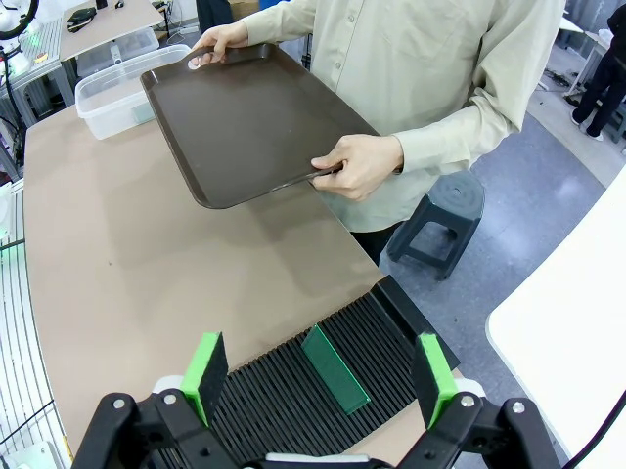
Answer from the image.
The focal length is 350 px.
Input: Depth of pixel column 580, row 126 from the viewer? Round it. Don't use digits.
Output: one hundred two inches
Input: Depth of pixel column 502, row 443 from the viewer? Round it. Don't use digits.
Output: three inches
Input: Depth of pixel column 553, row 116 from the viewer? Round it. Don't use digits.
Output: one hundred one inches
